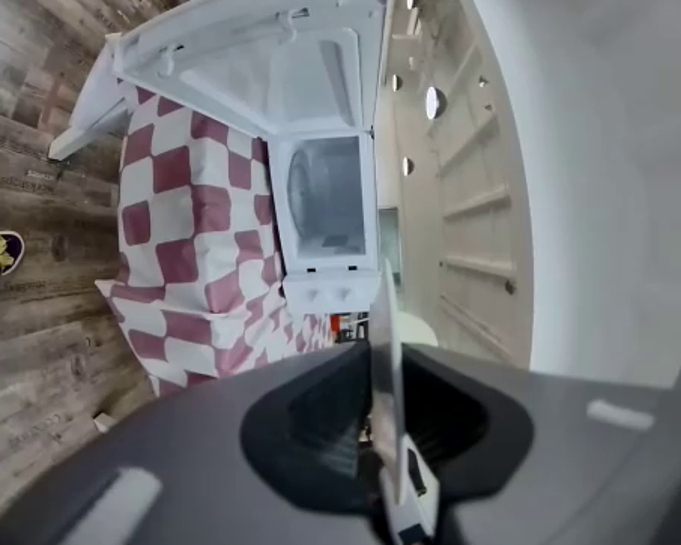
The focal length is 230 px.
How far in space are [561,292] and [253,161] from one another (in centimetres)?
209.6

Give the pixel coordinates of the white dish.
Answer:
(385, 326)

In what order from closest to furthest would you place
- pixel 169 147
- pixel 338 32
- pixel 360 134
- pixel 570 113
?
pixel 338 32, pixel 169 147, pixel 360 134, pixel 570 113

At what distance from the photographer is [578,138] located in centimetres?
105.1

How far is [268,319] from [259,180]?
0.991 feet

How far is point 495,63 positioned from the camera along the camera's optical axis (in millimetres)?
1082

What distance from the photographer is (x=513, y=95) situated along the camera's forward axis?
3.548 ft

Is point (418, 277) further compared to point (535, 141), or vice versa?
point (418, 277)

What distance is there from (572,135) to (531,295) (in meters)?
1.40

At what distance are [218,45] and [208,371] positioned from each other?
16.84 inches

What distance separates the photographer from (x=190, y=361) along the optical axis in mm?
349

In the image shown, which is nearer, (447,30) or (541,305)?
(541,305)

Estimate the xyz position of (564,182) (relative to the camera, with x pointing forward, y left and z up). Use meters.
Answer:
(1.146, -1.711, 0.628)

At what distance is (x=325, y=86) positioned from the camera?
0.23 meters

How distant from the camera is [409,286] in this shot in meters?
5.97

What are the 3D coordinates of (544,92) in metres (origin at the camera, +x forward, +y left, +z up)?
(1.026, -1.659, 1.429)

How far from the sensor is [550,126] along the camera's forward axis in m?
1.08

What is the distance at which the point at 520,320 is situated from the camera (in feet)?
4.91
